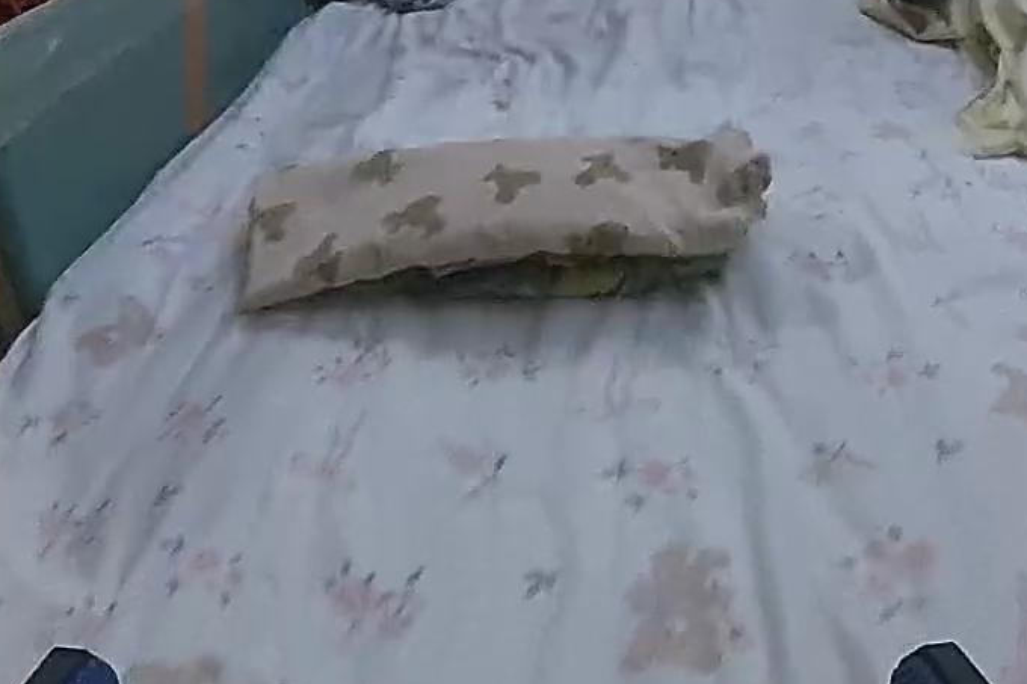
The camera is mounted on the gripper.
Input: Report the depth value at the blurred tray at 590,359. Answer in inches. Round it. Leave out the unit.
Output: no blurred tray visible
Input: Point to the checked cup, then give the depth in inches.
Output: not found
